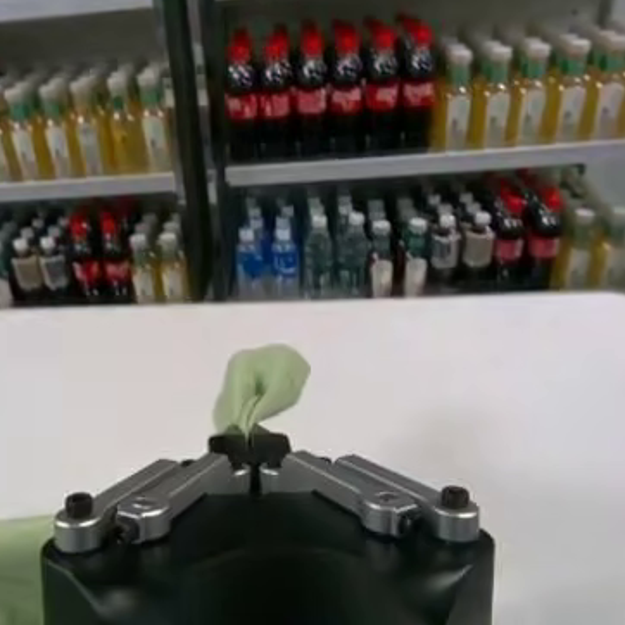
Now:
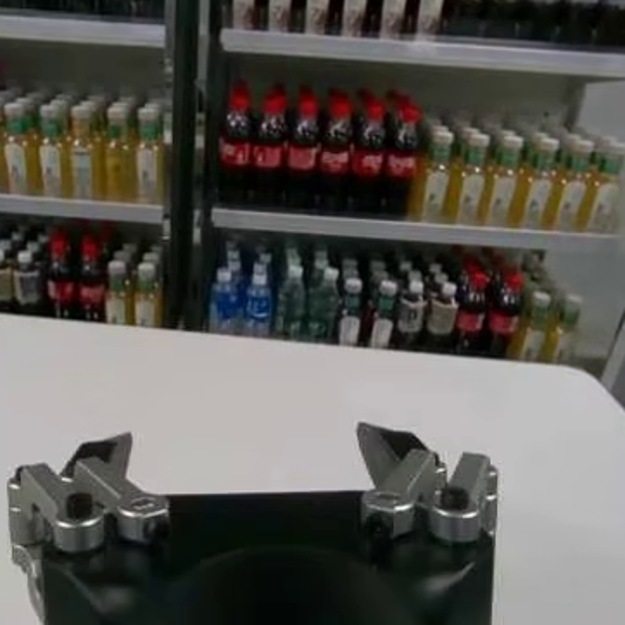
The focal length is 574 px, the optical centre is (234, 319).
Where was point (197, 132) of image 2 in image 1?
[199, 90]
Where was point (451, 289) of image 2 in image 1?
[485, 217]
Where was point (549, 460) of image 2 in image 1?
[591, 399]
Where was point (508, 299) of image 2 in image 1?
[547, 221]
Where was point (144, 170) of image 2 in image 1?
[151, 137]
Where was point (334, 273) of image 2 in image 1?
[359, 217]
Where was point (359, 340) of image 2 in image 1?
[394, 283]
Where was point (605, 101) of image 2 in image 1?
out of view
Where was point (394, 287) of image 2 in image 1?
[424, 224]
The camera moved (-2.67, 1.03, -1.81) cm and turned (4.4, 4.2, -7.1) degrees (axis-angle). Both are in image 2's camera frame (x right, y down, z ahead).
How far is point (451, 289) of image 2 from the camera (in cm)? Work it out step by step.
Same point in image 1: (485, 217)
Lens distortion: small
With the camera's turn undone = (485, 217) rotated by (-4.4, -4.2, 7.1) degrees = (442, 292)
Disparity in x = 442 - 451 = -9 px, too small to triangulate
Depth ≈ 129.4 cm
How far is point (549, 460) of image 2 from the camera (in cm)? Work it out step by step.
Same point in image 1: (591, 399)
Lens distortion: small
With the camera's turn undone = (591, 399) rotated by (-4.4, -4.2, 7.1) degrees = (526, 480)
Disparity in x = 526 - 549 = -23 px
Pixels from centre = 526 - 234 = 292 px
Depth = (focal length × move right - pixels from centre × move ahead) / disparity = (574 × (-2.67) - 292 × (-1.81)) / (-23) = (-1532.58 - (-528.52)) / (-23) = -1004.06 / (-23) = 43.7 cm
